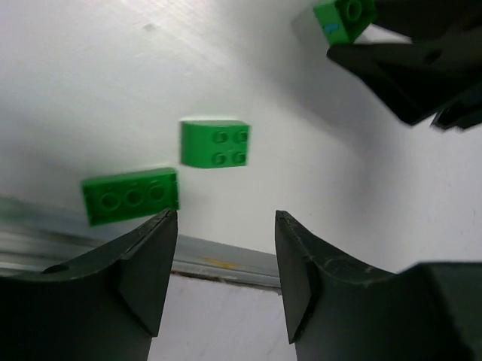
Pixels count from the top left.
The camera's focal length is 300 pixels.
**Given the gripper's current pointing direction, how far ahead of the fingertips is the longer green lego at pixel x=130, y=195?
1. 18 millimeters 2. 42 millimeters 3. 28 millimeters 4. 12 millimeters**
2

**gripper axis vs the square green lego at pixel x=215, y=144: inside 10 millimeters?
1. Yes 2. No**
2

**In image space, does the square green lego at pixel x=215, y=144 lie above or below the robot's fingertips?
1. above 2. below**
1

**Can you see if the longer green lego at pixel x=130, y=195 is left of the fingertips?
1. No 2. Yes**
2

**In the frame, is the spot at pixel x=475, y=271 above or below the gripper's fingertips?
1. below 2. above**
1

